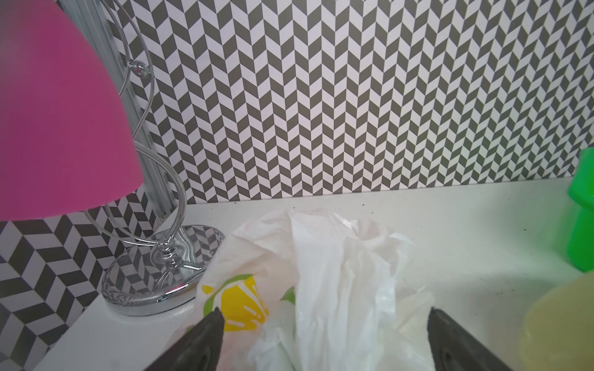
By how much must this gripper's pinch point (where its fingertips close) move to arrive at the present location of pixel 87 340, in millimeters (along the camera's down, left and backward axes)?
(90, 242, -125)

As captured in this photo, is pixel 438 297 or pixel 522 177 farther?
pixel 522 177

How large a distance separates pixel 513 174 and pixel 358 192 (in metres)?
0.422

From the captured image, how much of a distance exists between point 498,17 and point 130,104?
0.697 meters

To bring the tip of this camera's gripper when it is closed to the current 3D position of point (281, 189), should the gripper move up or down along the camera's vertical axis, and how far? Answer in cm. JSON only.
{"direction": "up", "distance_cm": 6.8}

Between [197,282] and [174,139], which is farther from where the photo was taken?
[174,139]

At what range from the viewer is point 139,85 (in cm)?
38.0

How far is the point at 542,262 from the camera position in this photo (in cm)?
29.5

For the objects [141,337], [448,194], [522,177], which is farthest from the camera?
[522,177]

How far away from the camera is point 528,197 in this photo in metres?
0.457

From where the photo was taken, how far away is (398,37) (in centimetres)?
39.0

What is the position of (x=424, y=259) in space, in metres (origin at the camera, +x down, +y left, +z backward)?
(0.084, -0.160, -0.304)

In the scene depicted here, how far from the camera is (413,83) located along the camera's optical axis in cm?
42.6

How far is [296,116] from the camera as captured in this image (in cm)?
43.5

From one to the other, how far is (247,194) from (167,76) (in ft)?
0.826

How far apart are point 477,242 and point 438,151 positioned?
0.770ft

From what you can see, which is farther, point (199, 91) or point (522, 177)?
point (522, 177)

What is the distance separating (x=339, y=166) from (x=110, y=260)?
438 mm

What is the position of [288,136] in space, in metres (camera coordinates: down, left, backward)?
(-0.126, 0.055, -0.450)

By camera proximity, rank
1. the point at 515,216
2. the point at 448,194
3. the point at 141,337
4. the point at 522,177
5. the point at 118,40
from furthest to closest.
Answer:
the point at 522,177 → the point at 448,194 → the point at 515,216 → the point at 118,40 → the point at 141,337

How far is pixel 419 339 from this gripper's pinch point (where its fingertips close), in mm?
169

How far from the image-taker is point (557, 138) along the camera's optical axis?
19.95 inches

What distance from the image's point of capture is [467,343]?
0.070 m

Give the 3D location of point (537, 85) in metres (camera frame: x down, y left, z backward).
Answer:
(-0.231, -0.479, -0.448)

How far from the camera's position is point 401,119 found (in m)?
0.457

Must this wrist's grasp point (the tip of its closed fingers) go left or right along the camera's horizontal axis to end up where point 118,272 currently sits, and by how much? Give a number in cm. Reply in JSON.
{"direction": "left", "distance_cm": 26.7}

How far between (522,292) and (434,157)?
320 mm
